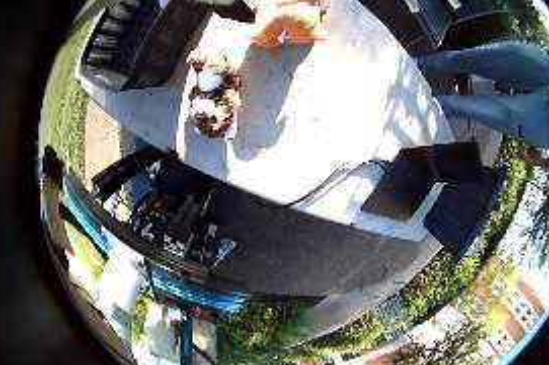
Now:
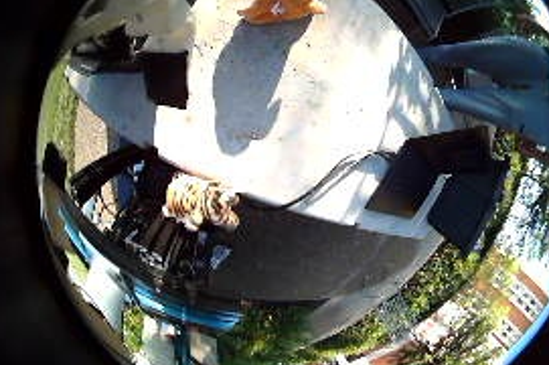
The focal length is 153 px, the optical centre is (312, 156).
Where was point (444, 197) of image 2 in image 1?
[440, 203]
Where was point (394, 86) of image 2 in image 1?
[391, 100]
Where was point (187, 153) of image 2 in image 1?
[204, 157]
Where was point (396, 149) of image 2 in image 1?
[390, 157]
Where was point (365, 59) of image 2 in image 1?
[364, 76]
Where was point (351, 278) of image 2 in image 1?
[351, 277]
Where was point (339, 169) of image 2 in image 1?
[337, 174]
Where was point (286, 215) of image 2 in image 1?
[289, 213]
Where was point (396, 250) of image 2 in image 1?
[395, 251]
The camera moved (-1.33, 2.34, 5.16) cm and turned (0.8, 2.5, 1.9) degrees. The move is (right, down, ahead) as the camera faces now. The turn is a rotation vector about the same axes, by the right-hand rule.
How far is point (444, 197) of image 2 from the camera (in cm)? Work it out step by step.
Match in image 1: (440, 203)
Lens distortion: too large to triangulate
Depth: about 60.9 cm
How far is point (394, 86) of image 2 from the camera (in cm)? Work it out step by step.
Match in image 1: (391, 100)
Lens distortion: too large to triangulate
Depth: about 36.0 cm
